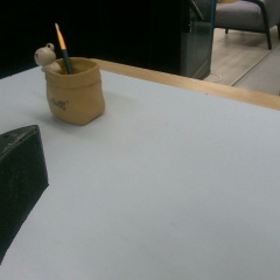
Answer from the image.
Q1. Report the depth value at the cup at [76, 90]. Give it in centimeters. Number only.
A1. 33.5

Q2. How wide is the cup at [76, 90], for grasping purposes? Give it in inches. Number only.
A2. 3.1

